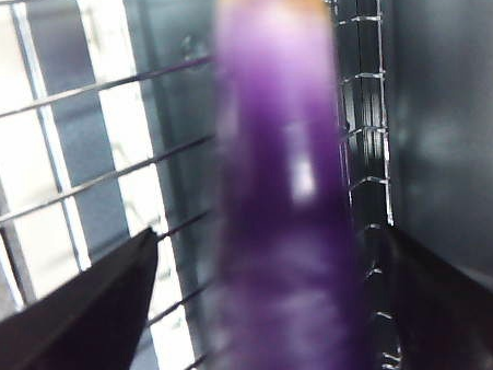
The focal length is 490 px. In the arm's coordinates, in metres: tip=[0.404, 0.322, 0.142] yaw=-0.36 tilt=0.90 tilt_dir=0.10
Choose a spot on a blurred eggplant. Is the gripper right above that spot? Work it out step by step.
Blurred eggplant: at (286, 191)
Where the gripper would land: (64, 193)
Gap right in the picture ≈ 0.016 m
Gap up in the picture ≈ 0.010 m
Picture right, in the arm's axes = (cos(yaw), sin(yaw)) = (cos(-0.36), sin(-0.36)) = (0.936, -0.352)
Picture up, in the arm's axes = (-sin(yaw), cos(yaw)) = (0.352, 0.936)
Move = gap right × picture right + gap up × picture up = 0.016 × (0.936, -0.352) + 0.010 × (0.352, 0.936) = (0.018, 0.004) m
New position = tip + move = (0.404, 0.322) + (0.018, 0.004) = (0.422, 0.326) m
Length of the move = √(0.018² + 0.004²) = 0.018 m
Lined up (within 0.02 m)? 0.018 < 0.02, so yes
